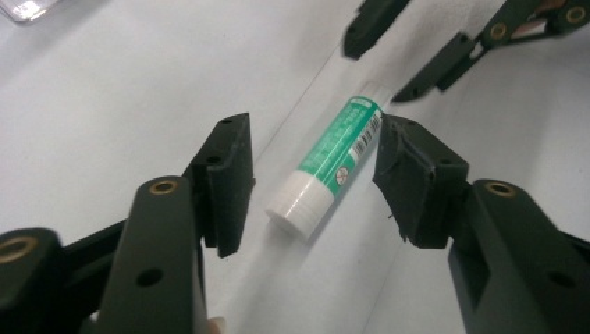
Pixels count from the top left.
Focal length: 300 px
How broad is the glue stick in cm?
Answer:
2.4 centimeters.
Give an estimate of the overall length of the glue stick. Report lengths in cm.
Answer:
9.7 centimeters.
